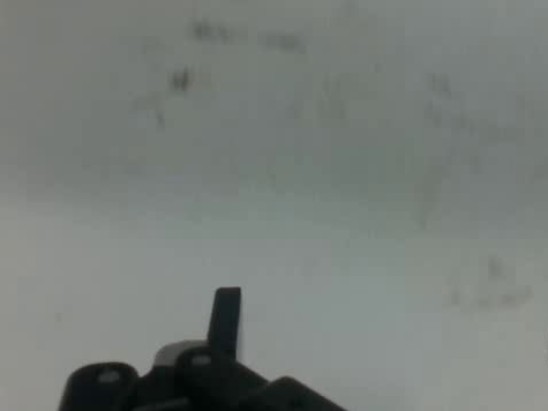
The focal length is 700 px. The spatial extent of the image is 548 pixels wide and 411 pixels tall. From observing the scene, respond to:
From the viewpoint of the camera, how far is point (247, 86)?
30.4 cm

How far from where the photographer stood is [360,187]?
30.3 cm

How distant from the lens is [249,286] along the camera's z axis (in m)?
0.308

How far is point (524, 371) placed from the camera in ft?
0.995

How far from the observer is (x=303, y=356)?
0.308m

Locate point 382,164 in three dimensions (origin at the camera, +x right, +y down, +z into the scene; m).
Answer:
(0.047, -0.018, 0.303)

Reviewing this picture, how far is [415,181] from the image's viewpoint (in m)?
0.302

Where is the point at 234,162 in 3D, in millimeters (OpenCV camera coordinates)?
(-17, -19, 306)

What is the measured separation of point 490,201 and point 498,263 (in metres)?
0.027

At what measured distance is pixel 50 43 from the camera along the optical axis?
309mm

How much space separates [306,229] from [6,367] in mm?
147

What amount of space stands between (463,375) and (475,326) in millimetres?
22

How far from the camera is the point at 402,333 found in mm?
305

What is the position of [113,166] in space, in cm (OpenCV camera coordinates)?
(-7.1, -1.7, 30.9)

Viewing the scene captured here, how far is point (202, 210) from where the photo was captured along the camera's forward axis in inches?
12.12

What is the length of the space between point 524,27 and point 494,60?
0.019 meters

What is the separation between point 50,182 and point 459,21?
7.57 inches

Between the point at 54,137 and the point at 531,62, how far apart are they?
20.9 centimetres
